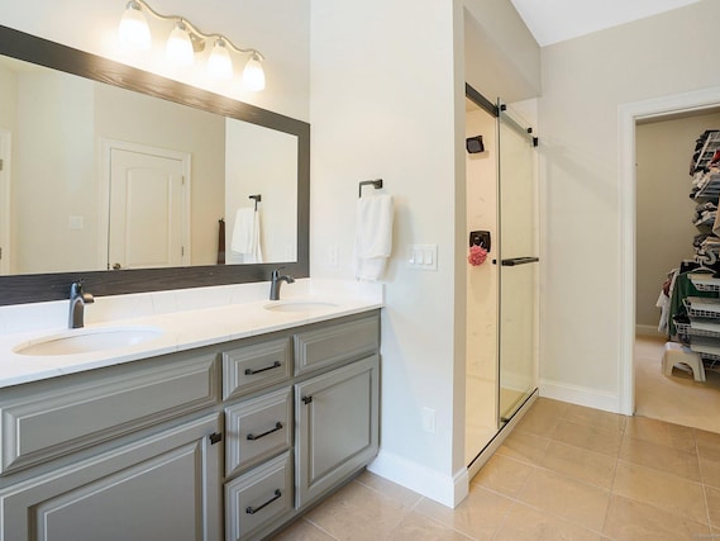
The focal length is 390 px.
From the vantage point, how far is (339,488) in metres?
1.86

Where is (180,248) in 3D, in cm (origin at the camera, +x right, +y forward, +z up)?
(-80, 174, 10)

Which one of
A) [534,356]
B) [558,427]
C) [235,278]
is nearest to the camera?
[235,278]

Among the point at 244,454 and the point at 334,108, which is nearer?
the point at 244,454

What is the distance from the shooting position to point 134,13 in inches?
57.7

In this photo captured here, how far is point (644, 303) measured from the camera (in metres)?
5.02

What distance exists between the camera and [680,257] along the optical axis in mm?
4745

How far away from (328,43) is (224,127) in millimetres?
790

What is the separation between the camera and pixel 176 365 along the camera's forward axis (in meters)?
1.16

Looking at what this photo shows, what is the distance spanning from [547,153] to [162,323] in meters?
2.79

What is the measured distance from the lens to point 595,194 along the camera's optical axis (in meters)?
2.75

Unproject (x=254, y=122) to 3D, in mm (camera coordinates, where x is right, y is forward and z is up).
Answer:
(-533, 1991, 750)

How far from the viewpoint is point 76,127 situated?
1429mm

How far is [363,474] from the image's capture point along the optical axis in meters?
1.99

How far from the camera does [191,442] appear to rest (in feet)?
3.94

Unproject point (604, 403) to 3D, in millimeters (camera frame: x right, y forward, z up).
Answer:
(1702, 2780, -927)

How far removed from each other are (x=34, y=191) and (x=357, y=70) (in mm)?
1515

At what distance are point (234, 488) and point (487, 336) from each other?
1.91 m

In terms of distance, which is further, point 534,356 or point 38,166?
point 534,356

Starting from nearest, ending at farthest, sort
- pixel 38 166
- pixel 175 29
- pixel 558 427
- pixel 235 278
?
1. pixel 38 166
2. pixel 175 29
3. pixel 235 278
4. pixel 558 427

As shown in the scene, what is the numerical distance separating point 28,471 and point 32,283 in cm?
69

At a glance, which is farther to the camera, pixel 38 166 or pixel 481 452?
pixel 481 452

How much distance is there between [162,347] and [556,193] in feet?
9.17
